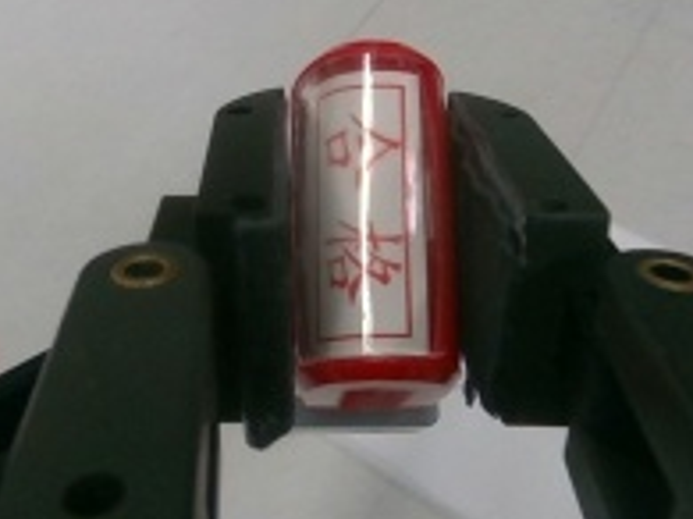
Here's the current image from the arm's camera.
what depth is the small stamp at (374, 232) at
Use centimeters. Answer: Around 10.2 centimeters.
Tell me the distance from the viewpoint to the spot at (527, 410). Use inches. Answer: Around 3.7 inches.
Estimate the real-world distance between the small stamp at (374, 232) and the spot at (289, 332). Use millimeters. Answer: Around 20 millimeters.
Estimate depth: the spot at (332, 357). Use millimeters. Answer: Around 99 millimeters.
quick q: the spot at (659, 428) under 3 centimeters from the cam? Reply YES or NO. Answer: NO.
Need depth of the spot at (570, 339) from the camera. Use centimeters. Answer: Around 8.8 centimeters.
